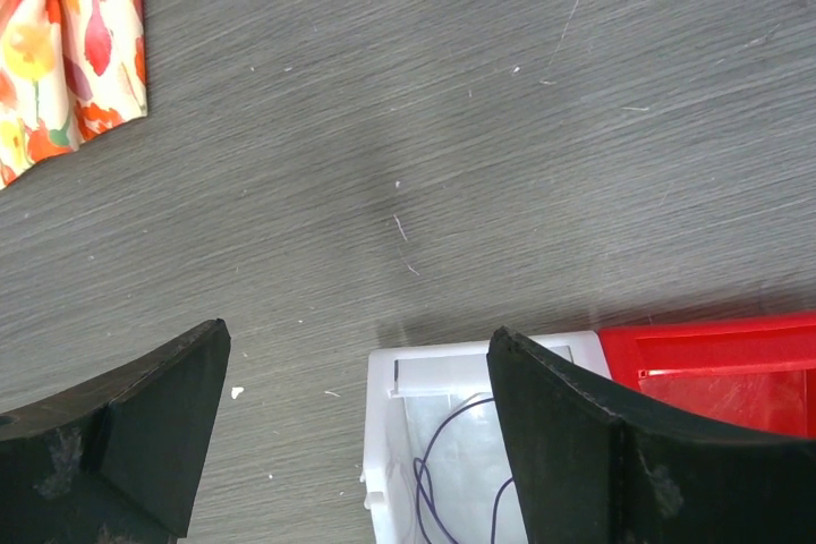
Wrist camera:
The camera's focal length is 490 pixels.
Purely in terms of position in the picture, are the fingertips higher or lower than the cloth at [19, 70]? Lower.
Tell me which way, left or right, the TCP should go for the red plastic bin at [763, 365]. right
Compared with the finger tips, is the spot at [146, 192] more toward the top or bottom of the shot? Top.
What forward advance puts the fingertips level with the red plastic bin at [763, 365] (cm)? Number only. 2.9
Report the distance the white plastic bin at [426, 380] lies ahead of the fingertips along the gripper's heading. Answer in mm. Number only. 41
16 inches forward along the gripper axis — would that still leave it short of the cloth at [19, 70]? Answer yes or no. No.
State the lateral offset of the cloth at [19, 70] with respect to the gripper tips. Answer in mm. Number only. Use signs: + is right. -181
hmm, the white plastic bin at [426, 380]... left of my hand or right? right
